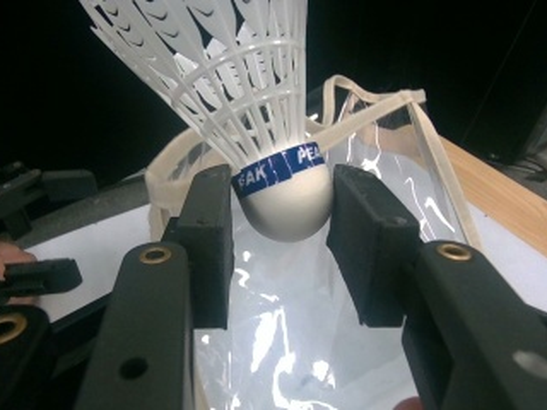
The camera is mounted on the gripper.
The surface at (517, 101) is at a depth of 128.6 cm.
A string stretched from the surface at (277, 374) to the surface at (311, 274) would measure 10.1 cm.
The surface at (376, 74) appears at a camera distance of 151.8 cm.
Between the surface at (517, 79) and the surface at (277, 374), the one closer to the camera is the surface at (277, 374).
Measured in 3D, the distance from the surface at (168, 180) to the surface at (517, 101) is 147.3 cm.
